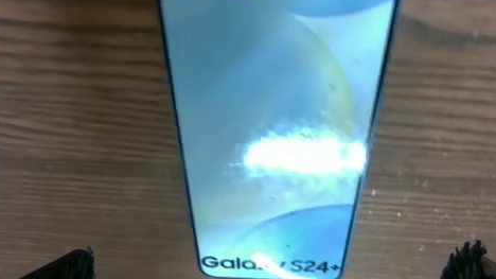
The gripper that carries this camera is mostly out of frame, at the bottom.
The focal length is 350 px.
The phone at (271, 117) - up or down from the tool axis in the wrist image?
Up, in its own frame.

What is the projected distance from the fingertips to the phone at (271, 117) along the approach direction in meters?
Looks like 0.046 m.

